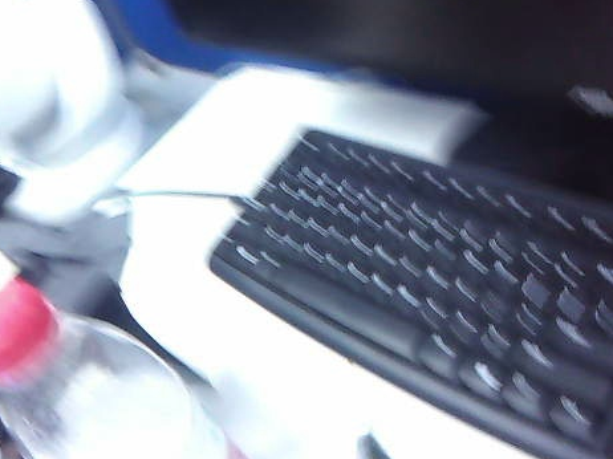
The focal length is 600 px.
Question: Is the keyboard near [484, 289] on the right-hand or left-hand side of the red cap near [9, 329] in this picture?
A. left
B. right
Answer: B

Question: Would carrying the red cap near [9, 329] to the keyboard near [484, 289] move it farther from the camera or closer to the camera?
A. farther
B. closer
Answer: A

